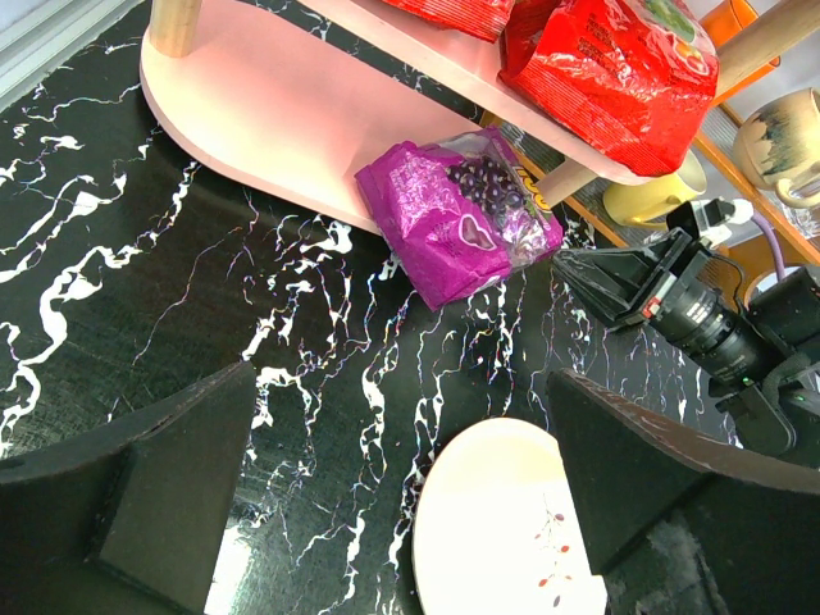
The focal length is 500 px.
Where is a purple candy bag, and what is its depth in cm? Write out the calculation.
Location: (454, 208)
Edge pixels: (421, 148), (502, 280)
Apparent size = √((502 - 421)² + (280 - 148)²) = 155 px
Actual size ≈ 12.1 cm
Depth = focal length · actual size / apparent size = 500 · 12.1 / 155 = 39.0 cm
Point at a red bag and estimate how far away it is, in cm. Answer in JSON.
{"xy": [622, 69], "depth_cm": 26.9}
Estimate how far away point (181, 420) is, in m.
0.10
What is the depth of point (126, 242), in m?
0.34
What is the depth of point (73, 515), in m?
0.07
